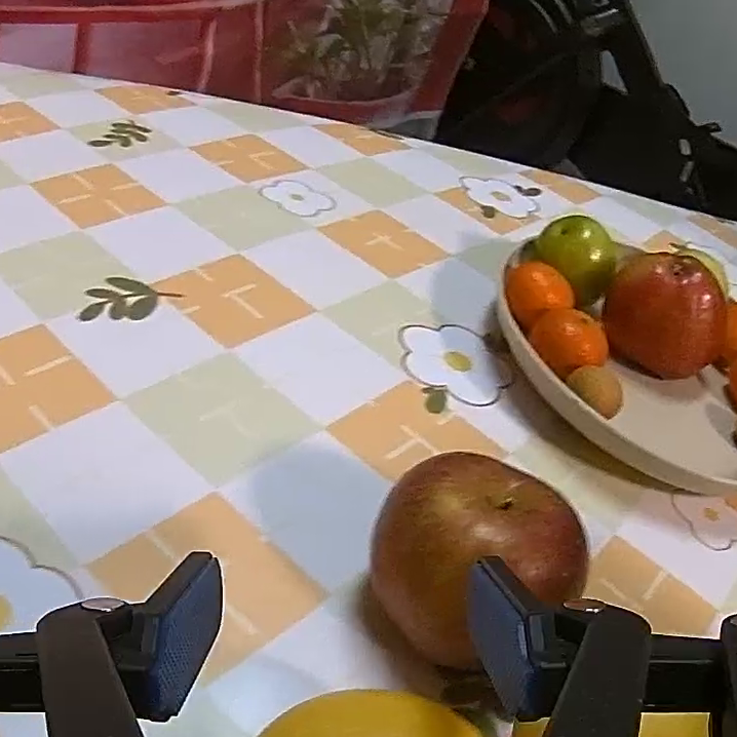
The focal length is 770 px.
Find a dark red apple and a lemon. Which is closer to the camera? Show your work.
Dark red apple: pixel (457, 509), depth ≈ 20.8 cm
Lemon: pixel (359, 736), depth ≈ 15.7 cm
Comparison: 15.7 < 20.8
Closer: lemon
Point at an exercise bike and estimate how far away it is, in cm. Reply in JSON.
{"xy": [531, 97], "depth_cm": 138.3}
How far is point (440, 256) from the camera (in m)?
0.422
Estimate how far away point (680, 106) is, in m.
1.084
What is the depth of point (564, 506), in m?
0.221
